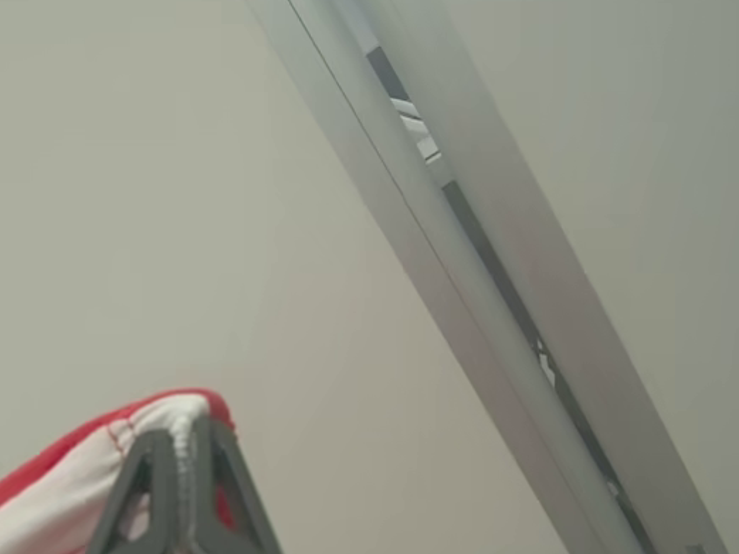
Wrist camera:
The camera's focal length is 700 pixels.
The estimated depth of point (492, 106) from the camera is 36.7 centimeters.
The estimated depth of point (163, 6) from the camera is 37.8 centimeters.
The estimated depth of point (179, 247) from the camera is 41.2 centimeters.
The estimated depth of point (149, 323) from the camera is 42.9 centimeters.
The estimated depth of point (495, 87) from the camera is 36.6 centimeters.
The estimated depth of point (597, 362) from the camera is 38.1 centimeters.
